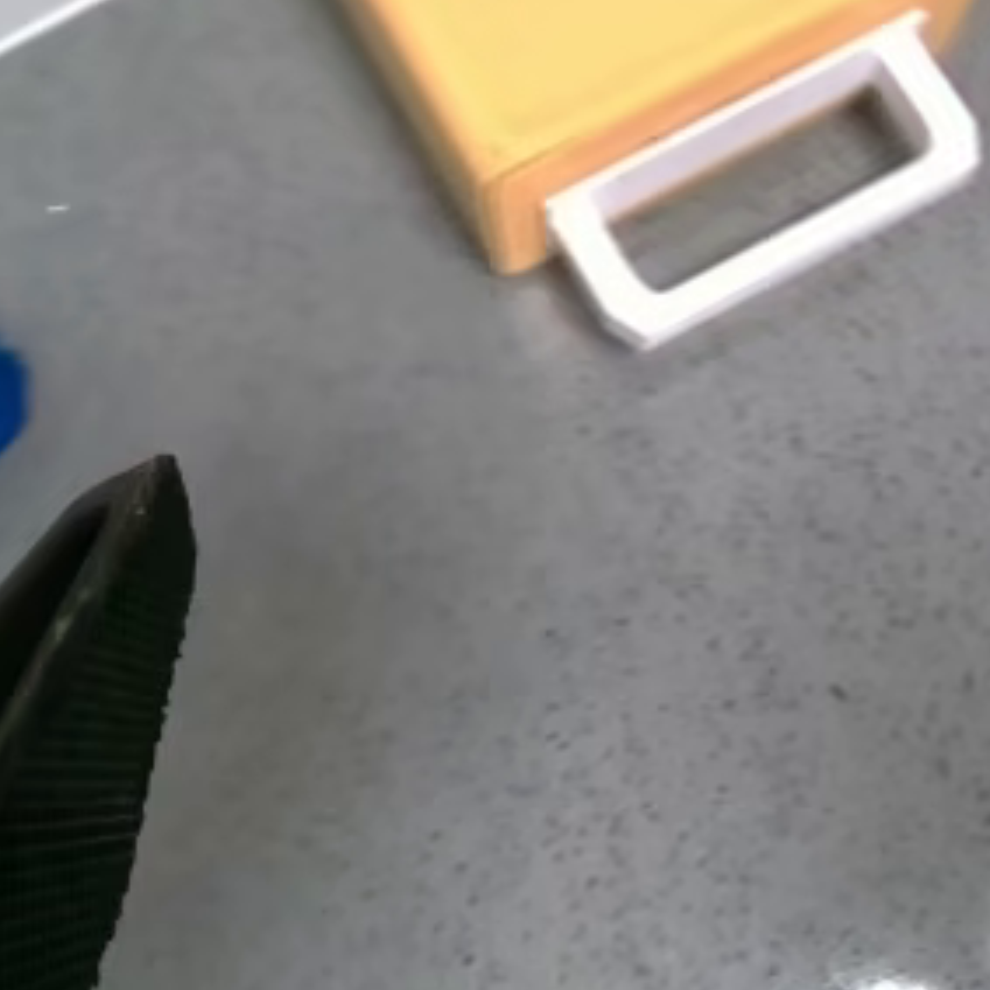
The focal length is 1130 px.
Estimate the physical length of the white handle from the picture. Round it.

15 centimetres

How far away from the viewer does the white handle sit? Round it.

40 centimetres

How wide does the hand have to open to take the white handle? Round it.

6 centimetres

